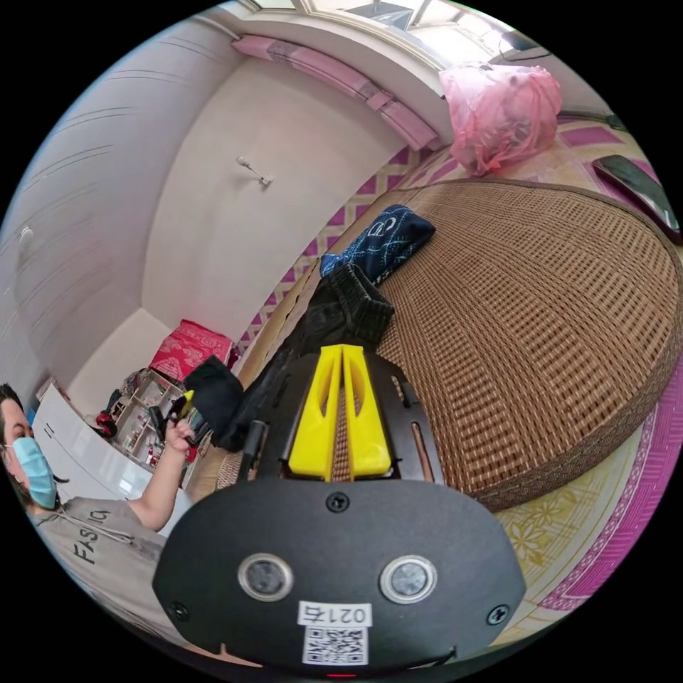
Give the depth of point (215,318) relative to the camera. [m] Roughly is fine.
It's 2.69 meters away.

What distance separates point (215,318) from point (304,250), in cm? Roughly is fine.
Straight line: 175 centimeters.

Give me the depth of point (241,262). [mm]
Point (241,262) sits about 2139 millimeters away.

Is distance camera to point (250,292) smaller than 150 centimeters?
no

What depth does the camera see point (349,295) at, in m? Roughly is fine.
Point (349,295) sits about 0.32 meters away.

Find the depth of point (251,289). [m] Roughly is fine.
2.38 meters, roughly.

